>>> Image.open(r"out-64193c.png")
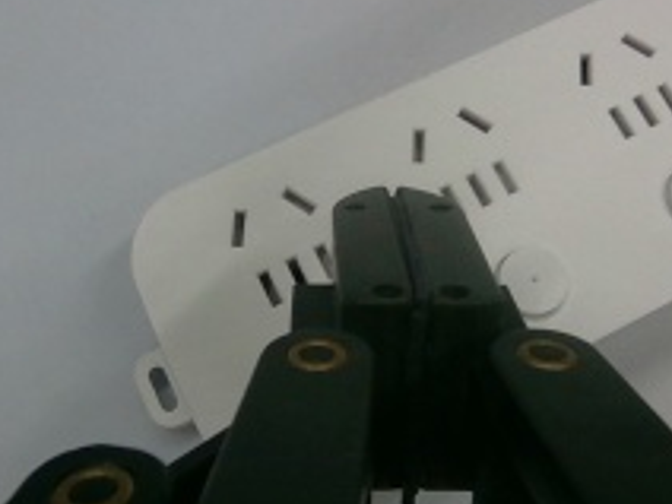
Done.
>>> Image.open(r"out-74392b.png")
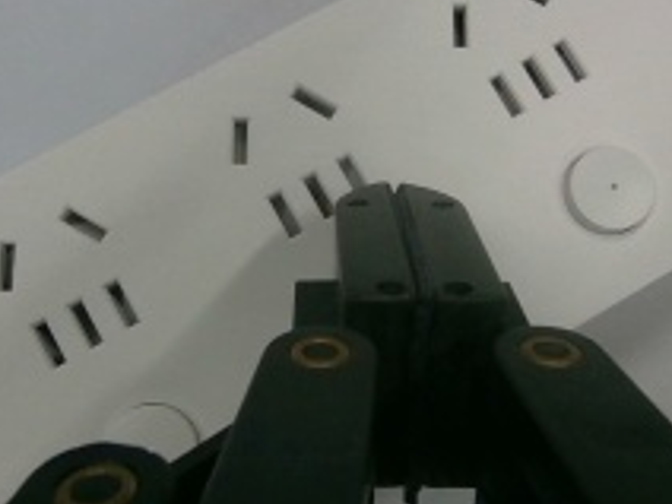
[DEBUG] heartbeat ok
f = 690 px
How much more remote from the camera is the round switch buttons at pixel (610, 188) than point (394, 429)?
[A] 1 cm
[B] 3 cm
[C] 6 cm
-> B
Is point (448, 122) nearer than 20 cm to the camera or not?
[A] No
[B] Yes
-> B
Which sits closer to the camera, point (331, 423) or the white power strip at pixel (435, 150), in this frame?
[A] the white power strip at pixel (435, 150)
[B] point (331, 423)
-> B
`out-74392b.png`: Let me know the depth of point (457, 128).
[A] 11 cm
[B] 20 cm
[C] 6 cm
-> A
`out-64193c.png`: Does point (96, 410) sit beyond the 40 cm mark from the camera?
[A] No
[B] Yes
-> A
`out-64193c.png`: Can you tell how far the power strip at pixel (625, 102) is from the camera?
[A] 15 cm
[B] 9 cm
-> A
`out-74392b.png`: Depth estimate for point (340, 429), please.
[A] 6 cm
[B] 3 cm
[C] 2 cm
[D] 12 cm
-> A
